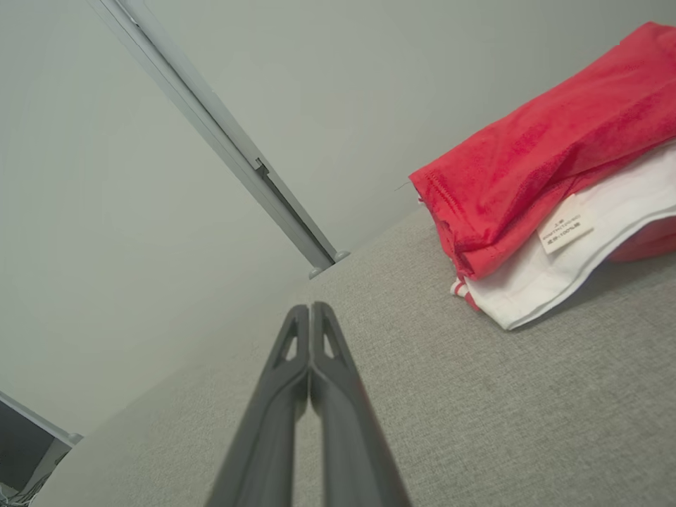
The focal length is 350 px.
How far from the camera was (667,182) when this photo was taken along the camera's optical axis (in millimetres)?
180

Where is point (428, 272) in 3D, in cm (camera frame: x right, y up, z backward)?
(7.5, -1.6, -30.1)

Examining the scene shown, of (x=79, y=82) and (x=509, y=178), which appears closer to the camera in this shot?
(x=509, y=178)

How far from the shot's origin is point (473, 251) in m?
0.223

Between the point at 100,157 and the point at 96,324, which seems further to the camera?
the point at 96,324

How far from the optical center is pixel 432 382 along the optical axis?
211mm

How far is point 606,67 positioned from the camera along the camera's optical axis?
0.245m

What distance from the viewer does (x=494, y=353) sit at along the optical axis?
0.204m

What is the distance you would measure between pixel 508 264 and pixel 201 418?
1.003 feet

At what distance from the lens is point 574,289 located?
0.633 ft

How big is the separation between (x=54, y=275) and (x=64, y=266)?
0.040 meters

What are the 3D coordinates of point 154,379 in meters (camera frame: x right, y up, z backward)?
(-0.506, -0.348, -0.890)

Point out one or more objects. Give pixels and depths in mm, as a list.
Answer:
- label (567,233): 198 mm
- garment (558,154): 207 mm

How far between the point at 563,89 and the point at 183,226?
67.5cm

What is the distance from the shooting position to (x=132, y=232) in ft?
2.364

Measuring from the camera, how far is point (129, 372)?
87.2cm

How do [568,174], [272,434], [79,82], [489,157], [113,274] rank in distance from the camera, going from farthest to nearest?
[113,274] → [79,82] → [489,157] → [568,174] → [272,434]

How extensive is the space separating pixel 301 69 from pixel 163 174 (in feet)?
1.091
